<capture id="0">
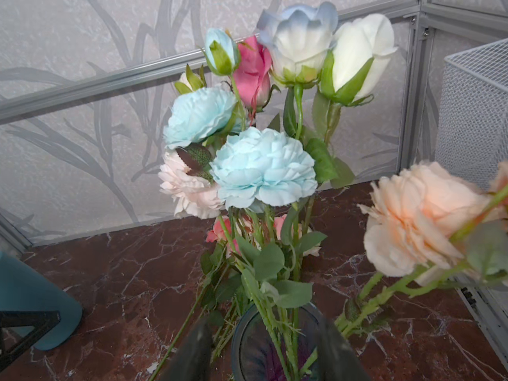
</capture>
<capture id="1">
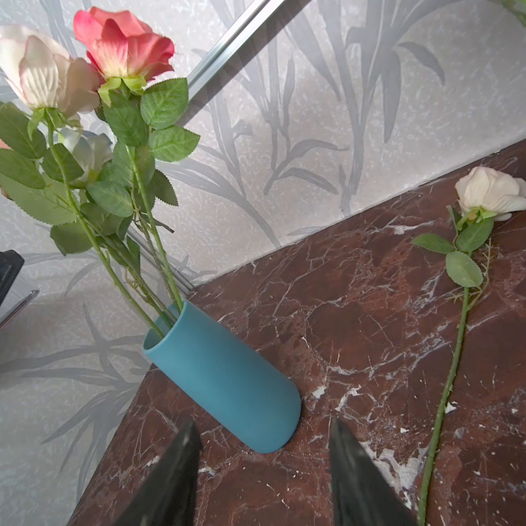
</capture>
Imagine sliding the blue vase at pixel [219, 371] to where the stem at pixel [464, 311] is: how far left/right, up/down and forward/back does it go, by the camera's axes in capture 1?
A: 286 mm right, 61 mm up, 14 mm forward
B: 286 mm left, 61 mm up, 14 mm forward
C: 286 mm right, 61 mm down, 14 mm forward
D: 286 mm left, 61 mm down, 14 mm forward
A
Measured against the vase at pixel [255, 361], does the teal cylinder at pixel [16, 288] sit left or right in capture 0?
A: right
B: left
B
